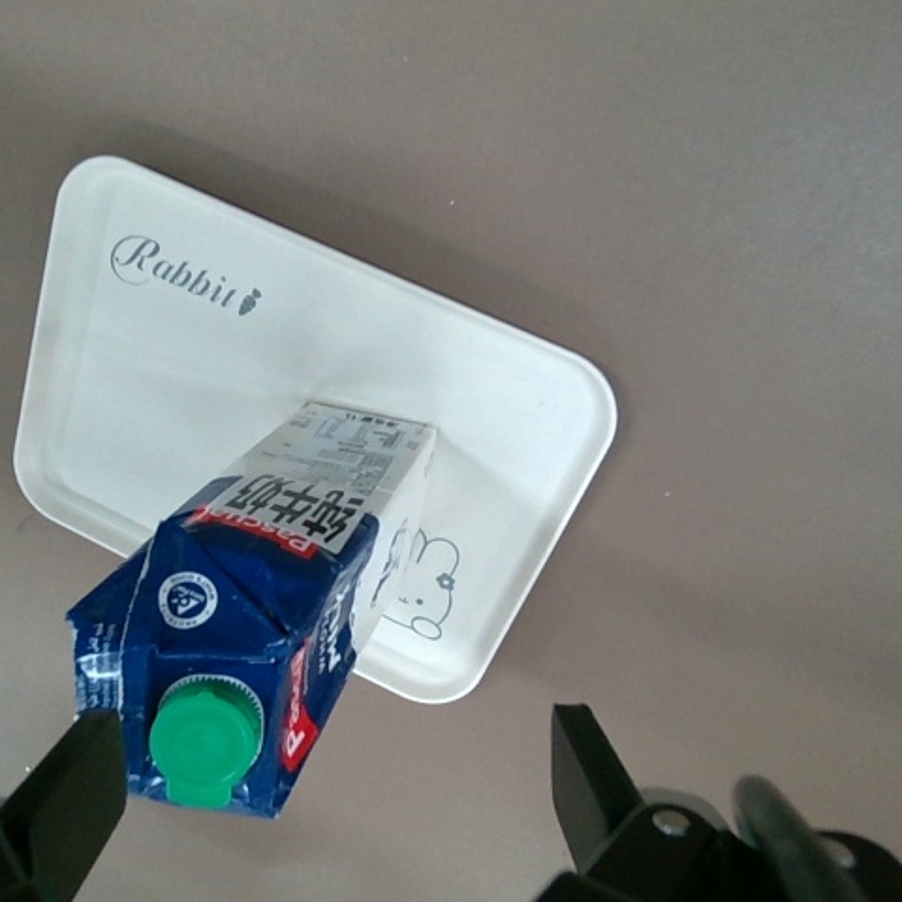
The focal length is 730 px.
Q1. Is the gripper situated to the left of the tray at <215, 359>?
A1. no

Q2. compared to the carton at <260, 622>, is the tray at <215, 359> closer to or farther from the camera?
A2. farther

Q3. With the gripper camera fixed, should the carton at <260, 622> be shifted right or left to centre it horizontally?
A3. right

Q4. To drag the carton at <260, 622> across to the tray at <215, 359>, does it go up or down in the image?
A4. up

